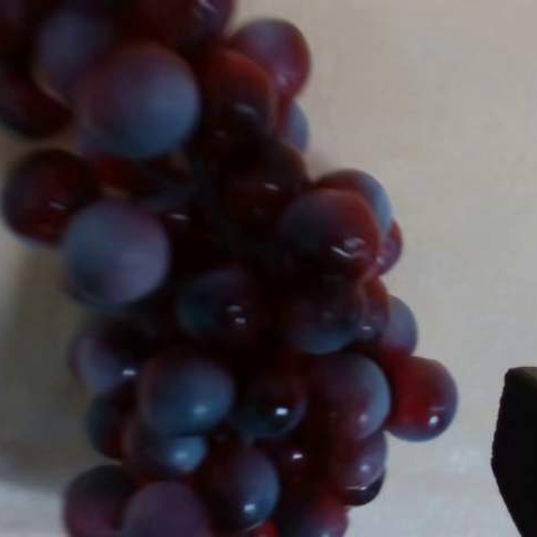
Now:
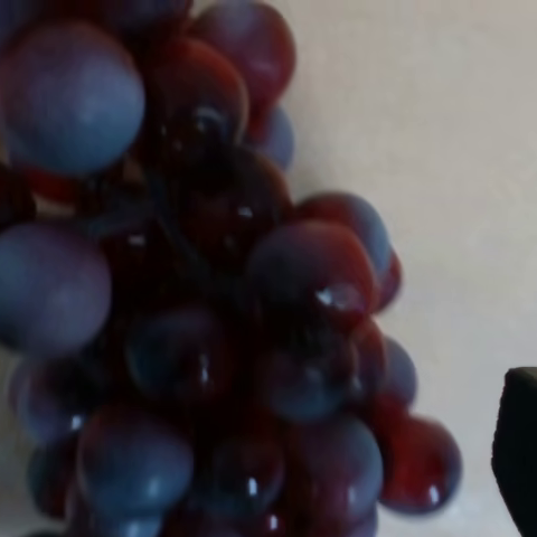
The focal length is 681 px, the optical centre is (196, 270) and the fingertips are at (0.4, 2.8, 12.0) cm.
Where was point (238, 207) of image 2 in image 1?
[266, 184]
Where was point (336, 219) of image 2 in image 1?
[347, 188]
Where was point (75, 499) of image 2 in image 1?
[134, 430]
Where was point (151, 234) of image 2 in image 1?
[193, 212]
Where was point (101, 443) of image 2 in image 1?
[158, 377]
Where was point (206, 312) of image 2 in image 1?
[241, 269]
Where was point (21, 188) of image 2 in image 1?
[93, 176]
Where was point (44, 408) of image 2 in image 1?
[103, 362]
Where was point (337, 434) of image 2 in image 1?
[350, 368]
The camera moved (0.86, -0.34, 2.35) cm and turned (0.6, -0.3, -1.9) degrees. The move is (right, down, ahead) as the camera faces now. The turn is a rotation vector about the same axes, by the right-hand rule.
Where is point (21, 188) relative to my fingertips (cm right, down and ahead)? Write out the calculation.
Match in image 1: (93, 176)
Lens distortion: small
With the camera's turn undone = (93, 176) rotated by (-0.6, 0.3, 1.9) degrees = (100, 180)
Shift in x = 100 - 21 = 79 px
Pixels from centre = 100 - 196 = -96 px
Depth = (focal length × move right - pixels from centre × move ahead) / shift = (681 × 0.86 - (-96) × 2.35) / 79 = (585.66 - (-225.6)) / 79 = 811.26 / 79 = 10.3 cm
Right of the camera = (x - centre x) × depth / focal length = (21 - 196) × 10.3 / 681 = -2.6 cm
Down from the camera = (y - centre y) × depth / focal length = (188 - 270) × 10.3 / 681 = -1.2 cm
From the fingertips = (right, down, depth) - fingertips = (-2.6, -1.2, 10.3) - (0.4, 2.8, 12.0) = (-3.0, -4.0, -1.7) cm
Is that point where the fingertips would close? no
